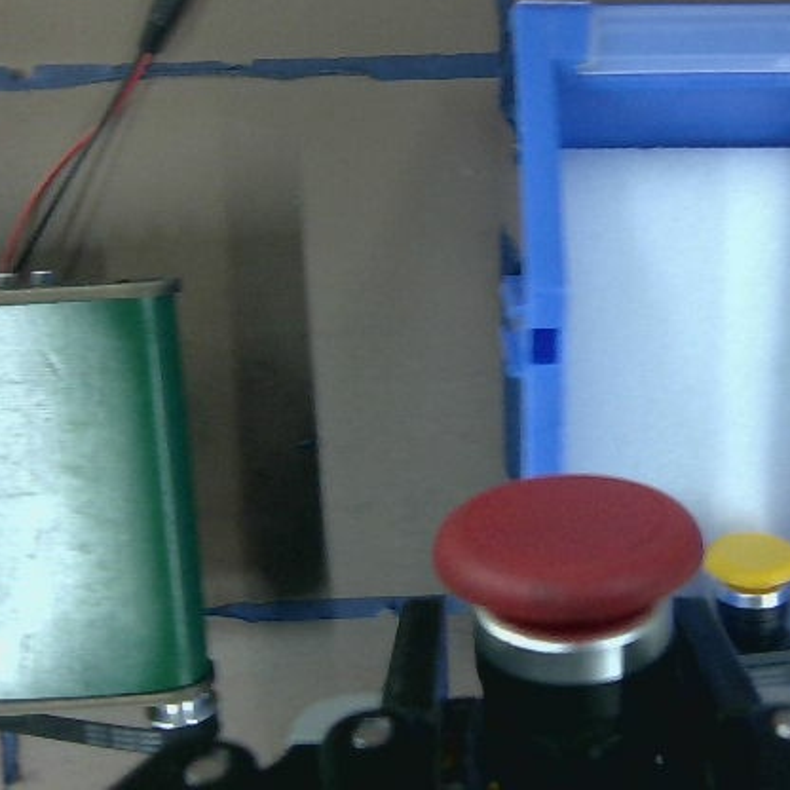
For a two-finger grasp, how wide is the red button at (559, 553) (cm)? Roughly 4.0 centimeters.
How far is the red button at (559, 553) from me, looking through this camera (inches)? Roughly 5.1 inches.
